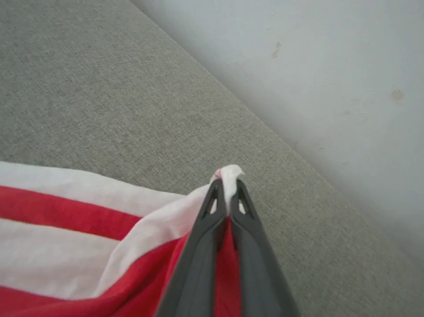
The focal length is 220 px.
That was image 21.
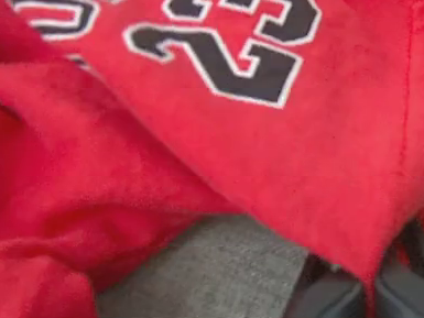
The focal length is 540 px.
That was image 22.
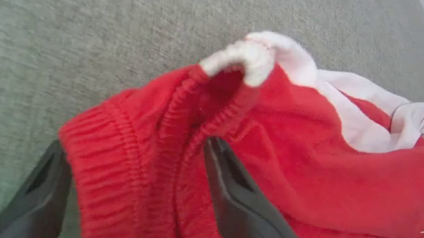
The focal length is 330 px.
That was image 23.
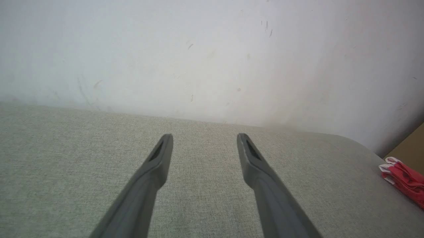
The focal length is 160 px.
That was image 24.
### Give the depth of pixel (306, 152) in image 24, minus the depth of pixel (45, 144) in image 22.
0.164 m

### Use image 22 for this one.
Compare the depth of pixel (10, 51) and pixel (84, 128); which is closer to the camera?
pixel (84, 128)

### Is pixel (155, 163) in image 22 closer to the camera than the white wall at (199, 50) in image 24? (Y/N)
Y

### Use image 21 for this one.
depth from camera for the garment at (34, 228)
around 0.116 m

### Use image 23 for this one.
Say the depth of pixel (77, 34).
around 0.099 m

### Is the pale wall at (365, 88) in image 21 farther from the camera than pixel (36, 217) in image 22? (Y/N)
Y

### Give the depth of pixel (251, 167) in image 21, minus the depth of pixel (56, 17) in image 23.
0.080 m

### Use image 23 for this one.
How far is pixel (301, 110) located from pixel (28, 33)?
around 0.106 m

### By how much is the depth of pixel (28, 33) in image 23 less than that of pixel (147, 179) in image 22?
0.028 m

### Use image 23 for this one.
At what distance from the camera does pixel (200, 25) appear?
around 0.136 m

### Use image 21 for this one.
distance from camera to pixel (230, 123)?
around 0.191 m

